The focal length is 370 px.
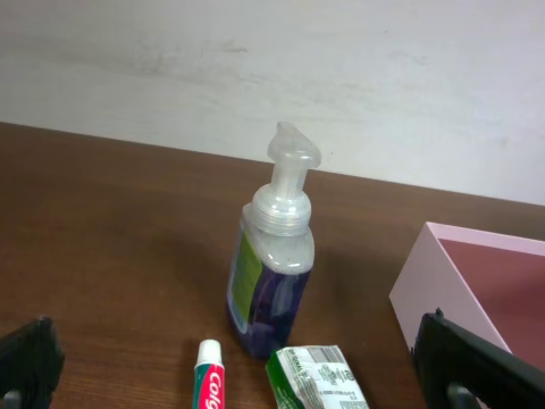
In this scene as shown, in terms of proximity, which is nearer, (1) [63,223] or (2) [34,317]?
(2) [34,317]

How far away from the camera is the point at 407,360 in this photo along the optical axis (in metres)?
0.32

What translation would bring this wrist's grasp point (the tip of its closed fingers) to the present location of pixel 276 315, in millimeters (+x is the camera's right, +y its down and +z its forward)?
(12, 46, 172)

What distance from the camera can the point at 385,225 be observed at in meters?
0.52

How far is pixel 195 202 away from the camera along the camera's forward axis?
1.567ft

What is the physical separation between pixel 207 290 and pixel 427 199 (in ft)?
1.40

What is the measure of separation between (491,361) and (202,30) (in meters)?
0.56

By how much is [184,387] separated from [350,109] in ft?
1.56

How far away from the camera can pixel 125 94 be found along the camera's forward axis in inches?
22.43

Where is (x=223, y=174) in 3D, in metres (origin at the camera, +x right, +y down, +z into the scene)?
(-0.077, -0.046, 0.563)

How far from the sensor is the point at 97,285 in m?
0.32

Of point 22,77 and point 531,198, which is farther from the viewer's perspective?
point 531,198

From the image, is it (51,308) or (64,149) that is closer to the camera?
(51,308)

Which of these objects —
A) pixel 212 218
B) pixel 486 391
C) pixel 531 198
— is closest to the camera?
pixel 486 391

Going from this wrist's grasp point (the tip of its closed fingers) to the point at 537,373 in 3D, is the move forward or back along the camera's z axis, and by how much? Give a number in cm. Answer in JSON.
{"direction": "back", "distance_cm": 2.6}

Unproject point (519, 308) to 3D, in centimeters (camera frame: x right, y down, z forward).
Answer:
(24.4, 10.3, 38.5)

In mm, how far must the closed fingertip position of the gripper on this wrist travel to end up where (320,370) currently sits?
177

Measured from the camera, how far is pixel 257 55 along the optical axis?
548mm

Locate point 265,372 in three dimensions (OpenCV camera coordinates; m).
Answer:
(-0.006, 0.128, 0.280)

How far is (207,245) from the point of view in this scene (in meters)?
0.40

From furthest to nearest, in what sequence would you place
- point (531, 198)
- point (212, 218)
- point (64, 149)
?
point (531, 198), point (64, 149), point (212, 218)

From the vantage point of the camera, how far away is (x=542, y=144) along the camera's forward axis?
0.63 m

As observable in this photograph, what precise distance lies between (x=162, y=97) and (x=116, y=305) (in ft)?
1.23

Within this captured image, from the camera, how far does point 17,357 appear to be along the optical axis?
0.238ft

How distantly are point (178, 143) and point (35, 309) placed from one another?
381mm

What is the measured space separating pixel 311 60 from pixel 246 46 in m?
0.10

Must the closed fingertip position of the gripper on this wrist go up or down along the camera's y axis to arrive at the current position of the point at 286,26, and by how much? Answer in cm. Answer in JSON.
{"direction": "up", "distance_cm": 28.9}
